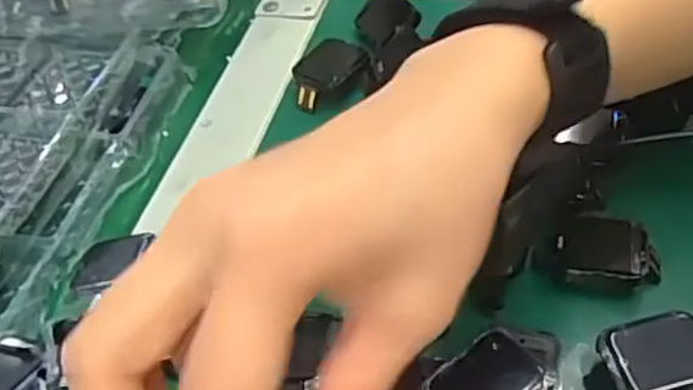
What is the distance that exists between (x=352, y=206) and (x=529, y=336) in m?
0.147

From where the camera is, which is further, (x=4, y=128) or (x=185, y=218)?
(x=4, y=128)

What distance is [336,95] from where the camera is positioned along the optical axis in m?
0.391

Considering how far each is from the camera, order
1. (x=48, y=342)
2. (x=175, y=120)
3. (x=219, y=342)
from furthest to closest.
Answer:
(x=175, y=120) > (x=48, y=342) > (x=219, y=342)

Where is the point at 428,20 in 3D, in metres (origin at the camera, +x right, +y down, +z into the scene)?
(0.054, -0.111, 0.454)

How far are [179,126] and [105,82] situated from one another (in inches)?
1.71

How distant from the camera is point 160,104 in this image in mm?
420

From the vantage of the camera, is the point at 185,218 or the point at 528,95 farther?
the point at 528,95

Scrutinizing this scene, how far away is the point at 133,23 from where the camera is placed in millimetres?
424

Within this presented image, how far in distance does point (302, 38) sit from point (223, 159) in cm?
11.1

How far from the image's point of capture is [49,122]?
38.9 centimetres

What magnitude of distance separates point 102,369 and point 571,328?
0.633 ft

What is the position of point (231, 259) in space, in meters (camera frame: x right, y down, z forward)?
(-0.024, 0.014, 0.154)

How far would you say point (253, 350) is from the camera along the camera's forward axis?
0.500 feet

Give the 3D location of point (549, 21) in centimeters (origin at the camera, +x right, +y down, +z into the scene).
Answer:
(6.1, -5.1, 20.5)

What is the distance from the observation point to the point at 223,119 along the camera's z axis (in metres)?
0.396

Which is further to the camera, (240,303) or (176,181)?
(176,181)

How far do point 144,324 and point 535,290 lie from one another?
179mm

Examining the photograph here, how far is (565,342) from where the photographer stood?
0.279 meters

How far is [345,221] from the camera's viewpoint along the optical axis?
0.162 m

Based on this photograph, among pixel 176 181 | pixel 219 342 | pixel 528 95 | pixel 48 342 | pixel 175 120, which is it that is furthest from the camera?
pixel 175 120

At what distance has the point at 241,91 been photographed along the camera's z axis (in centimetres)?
41.5

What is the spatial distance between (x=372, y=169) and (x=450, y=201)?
22mm
